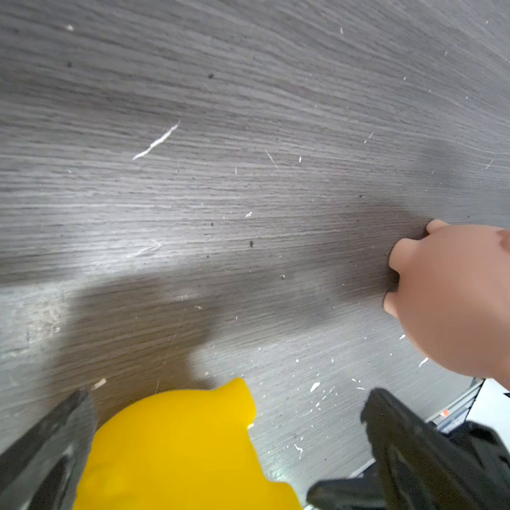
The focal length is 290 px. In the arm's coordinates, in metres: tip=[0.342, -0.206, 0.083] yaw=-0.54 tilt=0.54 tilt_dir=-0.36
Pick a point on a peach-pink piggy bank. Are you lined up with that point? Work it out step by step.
Peach-pink piggy bank: pixel (478, 303)
Going straight down, the gripper lands at: (159, 307)
Offset right in the image ~ 0.198 m
Offset up in the image ~ -0.025 m
Image right, in the arm's axes = (cos(yaw), sin(yaw)) = (cos(-0.54), sin(-0.54)) = (0.858, -0.514)
Image up, in the arm's axes = (-sin(yaw), cos(yaw)) = (0.514, 0.858)
Move = offset right * image right + offset up * image up = 0.198 * (0.858, -0.514) + (-0.025) * (0.514, 0.858) = (0.157, -0.123) m
Goal = tip + move = (0.342, -0.206) + (0.157, -0.123) = (0.499, -0.329) m
Length of the move = sqrt(0.157**2 + (-0.123)**2) = 0.199 m
Lined up (within 0.02 m)? 0.199 >= 0.02, so no
